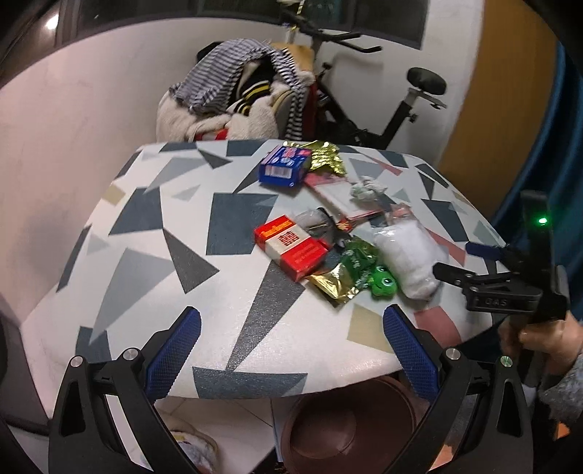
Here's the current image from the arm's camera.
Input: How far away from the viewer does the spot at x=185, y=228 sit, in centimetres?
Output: It's roughly 32.6 centimetres from the lens.
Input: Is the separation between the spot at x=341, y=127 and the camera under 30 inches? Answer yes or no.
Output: no
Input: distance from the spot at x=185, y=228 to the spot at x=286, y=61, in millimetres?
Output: It's about 800 millimetres.
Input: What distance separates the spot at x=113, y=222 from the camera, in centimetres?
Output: About 31.4 centimetres from the camera.
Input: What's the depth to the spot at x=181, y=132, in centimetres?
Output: 74.4 centimetres.
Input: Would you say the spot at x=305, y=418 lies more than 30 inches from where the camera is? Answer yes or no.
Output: no
